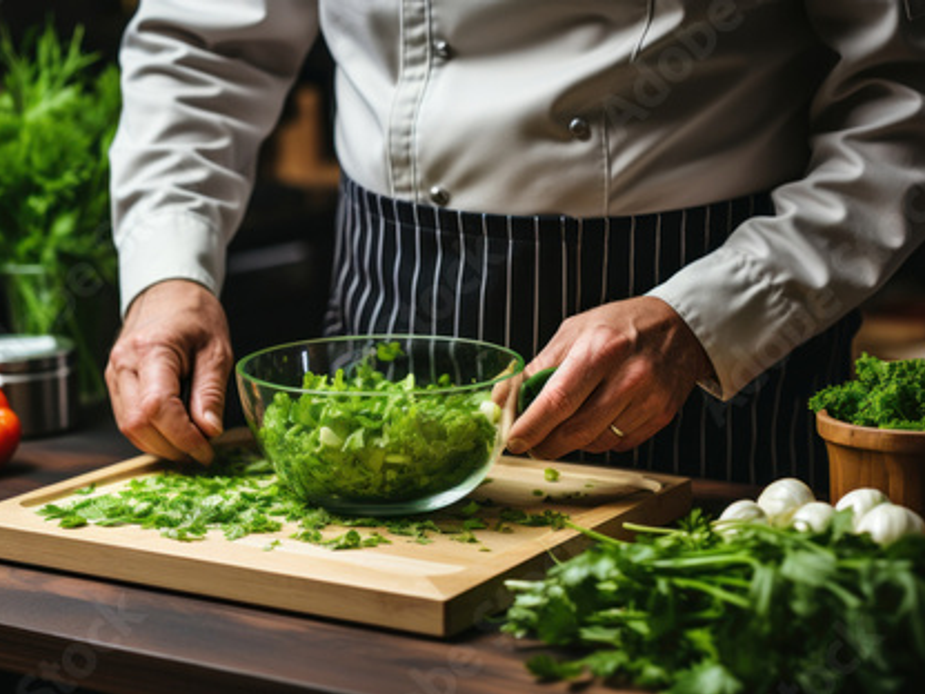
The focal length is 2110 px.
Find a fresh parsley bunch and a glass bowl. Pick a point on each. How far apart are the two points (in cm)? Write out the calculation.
Fresh parsley bunch: pixel (30, 154), depth: about 177.8 cm
Glass bowl: pixel (381, 419), depth: about 135.1 cm
Difference across the image: about 36.8 cm
Depth difference = 177.8 - 135.1 = 42.7 cm
Total distance = sqrt(difference across the image^2 + depth difference^2) = sqrt(36.8^2 + 42.7^2) = 56.4 cm
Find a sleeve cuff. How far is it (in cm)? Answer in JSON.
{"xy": [734, 319], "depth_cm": 143.6}
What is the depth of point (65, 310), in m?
1.81
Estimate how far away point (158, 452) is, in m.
1.50
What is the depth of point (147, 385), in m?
1.48
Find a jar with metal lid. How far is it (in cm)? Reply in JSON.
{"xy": [25, 377], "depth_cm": 169.2}
